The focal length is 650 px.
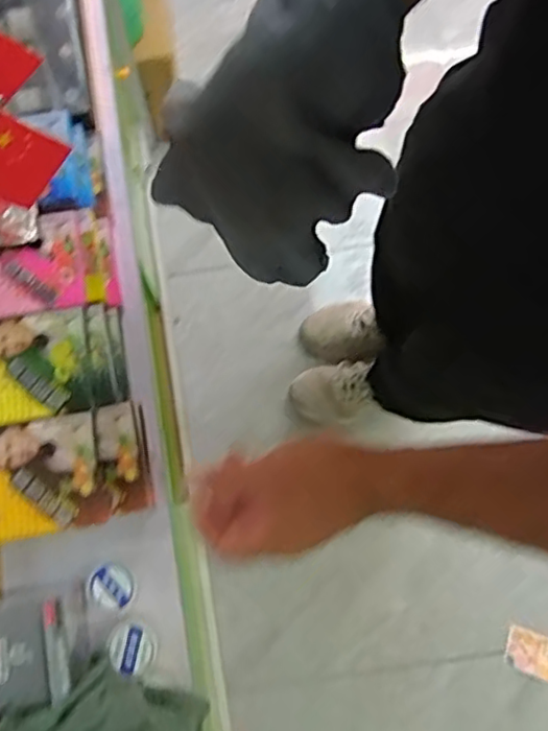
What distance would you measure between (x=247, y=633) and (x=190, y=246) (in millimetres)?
753

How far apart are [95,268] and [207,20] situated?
99.5 cm

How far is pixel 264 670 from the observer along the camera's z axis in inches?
48.54

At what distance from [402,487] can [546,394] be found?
0.813ft

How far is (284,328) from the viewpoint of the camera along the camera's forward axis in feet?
4.413

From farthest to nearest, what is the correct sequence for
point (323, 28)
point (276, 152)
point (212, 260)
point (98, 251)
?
point (212, 260)
point (98, 251)
point (276, 152)
point (323, 28)

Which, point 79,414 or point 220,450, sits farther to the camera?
point 220,450

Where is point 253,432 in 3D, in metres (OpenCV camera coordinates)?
(-0.047, 0.128, 1.319)

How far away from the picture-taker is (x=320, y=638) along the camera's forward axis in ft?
4.026

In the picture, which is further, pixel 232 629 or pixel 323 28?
pixel 232 629

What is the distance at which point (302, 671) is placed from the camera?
1219mm

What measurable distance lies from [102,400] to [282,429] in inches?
27.96

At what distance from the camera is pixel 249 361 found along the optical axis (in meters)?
1.326

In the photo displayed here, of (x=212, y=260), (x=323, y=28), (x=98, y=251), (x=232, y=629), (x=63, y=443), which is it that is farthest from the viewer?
(x=212, y=260)

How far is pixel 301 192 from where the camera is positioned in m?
0.493

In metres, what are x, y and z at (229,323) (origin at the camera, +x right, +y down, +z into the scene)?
(-0.096, -0.092, 1.337)

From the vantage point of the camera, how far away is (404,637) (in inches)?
49.53

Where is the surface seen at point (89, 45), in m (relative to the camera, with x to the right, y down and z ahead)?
(-0.225, -0.390, 0.740)

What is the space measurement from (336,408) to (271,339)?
207mm

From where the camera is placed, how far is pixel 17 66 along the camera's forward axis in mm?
594

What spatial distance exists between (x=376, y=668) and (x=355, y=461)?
3.086 feet

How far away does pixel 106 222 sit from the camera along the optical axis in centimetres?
72.2

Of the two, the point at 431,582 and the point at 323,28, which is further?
the point at 431,582
